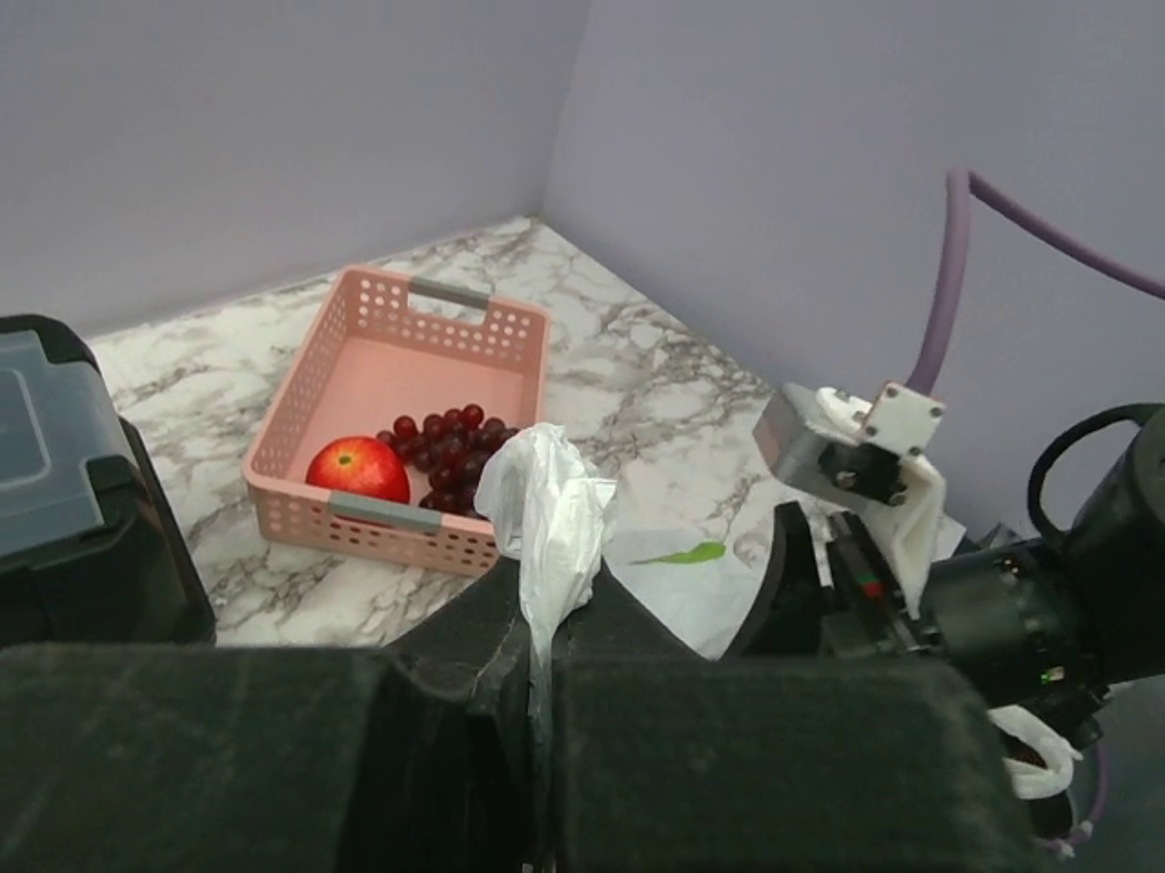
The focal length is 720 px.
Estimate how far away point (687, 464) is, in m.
0.751
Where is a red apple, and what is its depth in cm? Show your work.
Position in the image: (357, 464)
Edge pixels: (316, 456), (407, 474)
Size in pixels = √((407 - 316)² + (474 - 456)²) = 93 px
Physical size ≈ 6.9 cm
Distance = focal length × physical size / size in pixels = 720 × 6.9 / 93 = 53.4 cm
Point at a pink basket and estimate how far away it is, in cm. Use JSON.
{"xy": [377, 359], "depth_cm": 73.0}
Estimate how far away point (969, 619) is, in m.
0.247
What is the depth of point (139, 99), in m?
0.562
